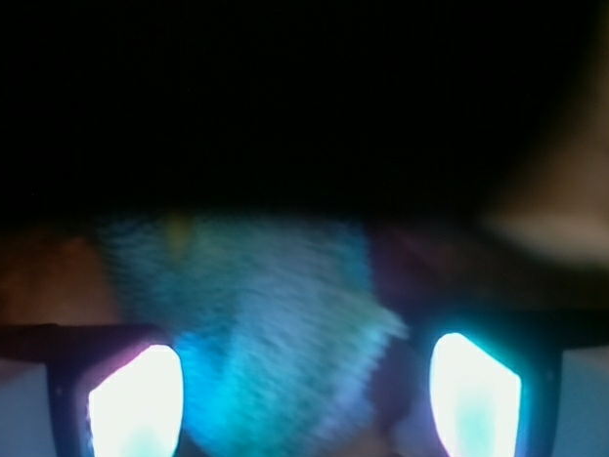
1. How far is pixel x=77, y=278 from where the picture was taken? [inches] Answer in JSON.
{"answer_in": 3.4}
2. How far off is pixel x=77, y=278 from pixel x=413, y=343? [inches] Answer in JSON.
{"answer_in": 3.8}
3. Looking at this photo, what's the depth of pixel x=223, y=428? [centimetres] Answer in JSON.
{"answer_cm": 8.8}
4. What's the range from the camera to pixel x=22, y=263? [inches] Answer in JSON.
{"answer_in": 3.4}
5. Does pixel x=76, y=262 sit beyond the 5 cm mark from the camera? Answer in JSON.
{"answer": true}
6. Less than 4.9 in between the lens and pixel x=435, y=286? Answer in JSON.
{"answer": true}
